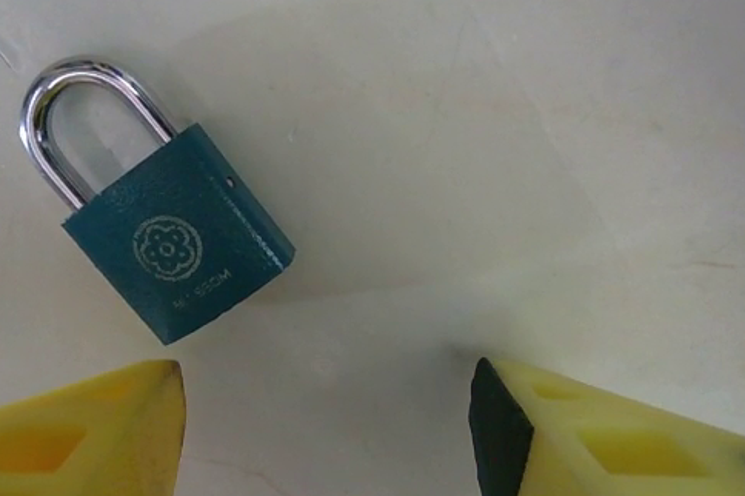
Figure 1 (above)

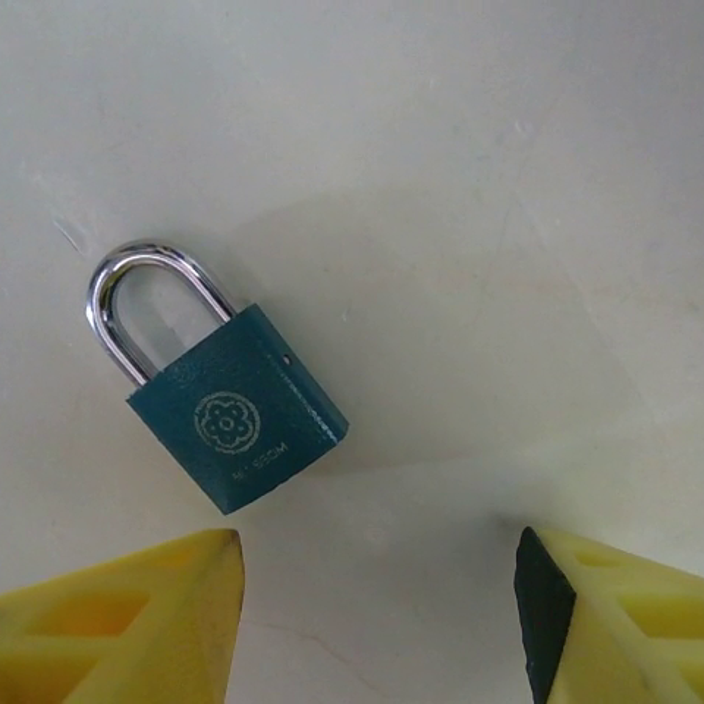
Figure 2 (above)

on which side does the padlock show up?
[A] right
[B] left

B

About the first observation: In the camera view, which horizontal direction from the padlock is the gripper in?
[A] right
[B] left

A

